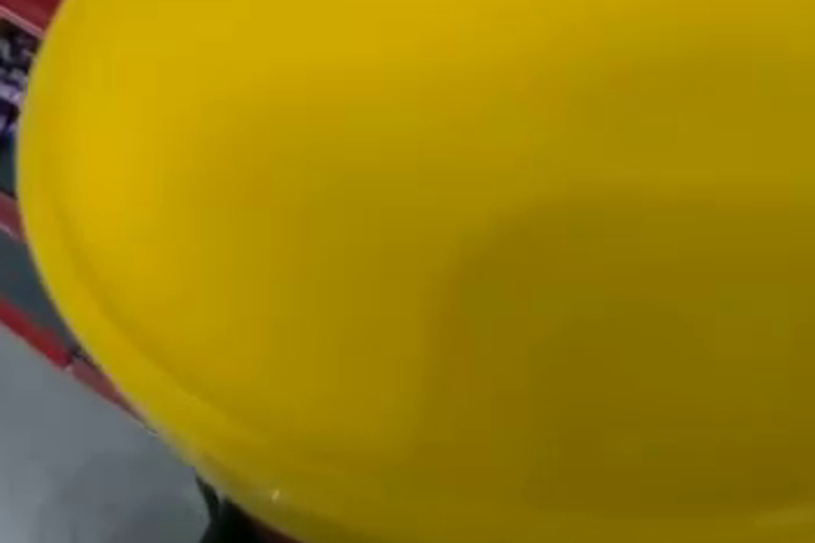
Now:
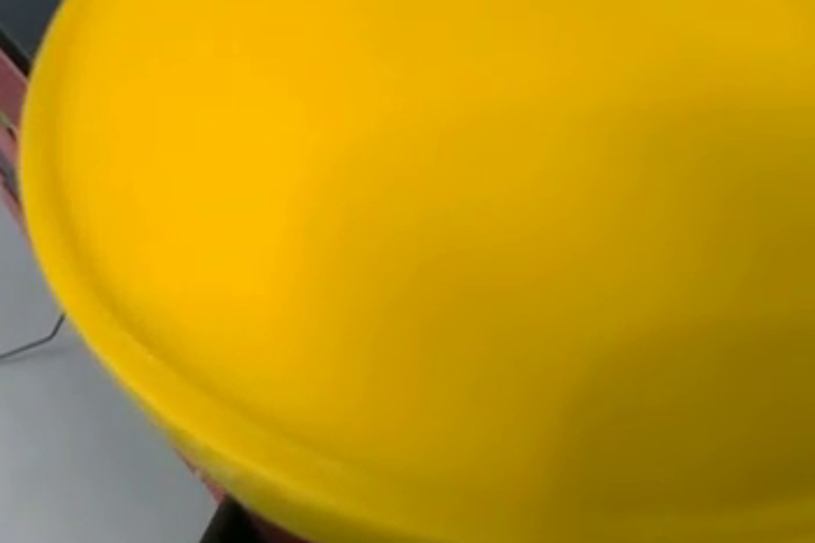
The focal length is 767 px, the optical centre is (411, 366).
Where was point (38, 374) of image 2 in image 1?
out of view
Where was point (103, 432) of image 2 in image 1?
out of view
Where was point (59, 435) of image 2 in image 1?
out of view
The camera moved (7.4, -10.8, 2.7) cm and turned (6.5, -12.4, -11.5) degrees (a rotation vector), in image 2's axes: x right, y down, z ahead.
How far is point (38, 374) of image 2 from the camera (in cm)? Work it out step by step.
Same point in image 1: out of view, so can't triangulate
Depth by eye: about 139.5 cm
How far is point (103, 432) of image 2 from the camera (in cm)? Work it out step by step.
Same point in image 1: out of view, so can't triangulate
Depth by eye: about 131.9 cm
